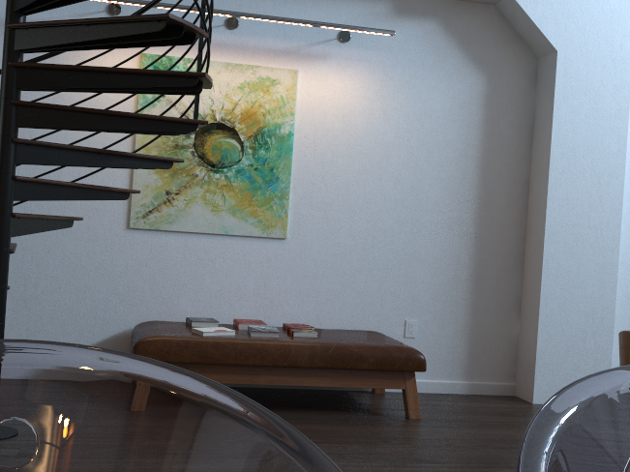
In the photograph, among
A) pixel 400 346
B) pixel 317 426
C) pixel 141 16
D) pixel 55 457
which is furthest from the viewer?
pixel 400 346

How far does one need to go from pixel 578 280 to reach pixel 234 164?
2.61 meters

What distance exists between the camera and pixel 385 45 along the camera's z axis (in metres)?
6.21

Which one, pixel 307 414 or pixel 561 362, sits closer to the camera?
pixel 307 414

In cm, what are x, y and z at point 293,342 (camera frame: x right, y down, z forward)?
(-13, 65, 523)

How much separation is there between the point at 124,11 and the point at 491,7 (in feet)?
8.75

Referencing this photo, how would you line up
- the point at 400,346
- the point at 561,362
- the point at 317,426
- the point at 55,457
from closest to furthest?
the point at 55,457
the point at 317,426
the point at 400,346
the point at 561,362

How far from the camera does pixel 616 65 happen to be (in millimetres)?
6258

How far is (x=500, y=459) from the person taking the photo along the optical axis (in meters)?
4.50

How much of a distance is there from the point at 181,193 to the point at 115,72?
1793 mm

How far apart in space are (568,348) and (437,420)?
1.40 m

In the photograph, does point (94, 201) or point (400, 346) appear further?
point (94, 201)

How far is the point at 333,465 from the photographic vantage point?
2.04ft

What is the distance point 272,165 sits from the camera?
19.9 feet

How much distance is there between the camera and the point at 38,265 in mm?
5752

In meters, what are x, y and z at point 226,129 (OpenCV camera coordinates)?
(-0.61, -0.75, 5.98)

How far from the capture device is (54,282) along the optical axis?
577 cm

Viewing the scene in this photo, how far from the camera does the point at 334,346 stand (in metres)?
5.26

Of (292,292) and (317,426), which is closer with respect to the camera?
(317,426)

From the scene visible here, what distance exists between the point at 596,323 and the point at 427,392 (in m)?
1.33

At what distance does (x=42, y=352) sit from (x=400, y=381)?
4808mm

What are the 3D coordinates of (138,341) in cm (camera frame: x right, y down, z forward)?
(-103, 62, 502)

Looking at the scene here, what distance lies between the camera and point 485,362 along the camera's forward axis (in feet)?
21.0
